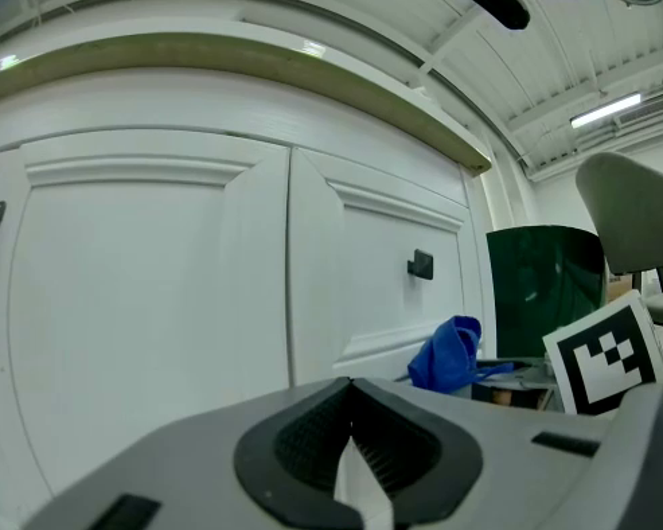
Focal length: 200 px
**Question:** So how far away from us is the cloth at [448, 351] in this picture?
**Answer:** approx. 0.149m

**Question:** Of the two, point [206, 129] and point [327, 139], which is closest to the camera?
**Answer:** point [206, 129]

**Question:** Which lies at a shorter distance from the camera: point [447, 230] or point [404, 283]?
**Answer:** point [404, 283]

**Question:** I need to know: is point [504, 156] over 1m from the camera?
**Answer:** yes

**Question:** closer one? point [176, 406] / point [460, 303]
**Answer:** point [176, 406]

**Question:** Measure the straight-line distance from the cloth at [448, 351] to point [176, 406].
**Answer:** approx. 0.215m

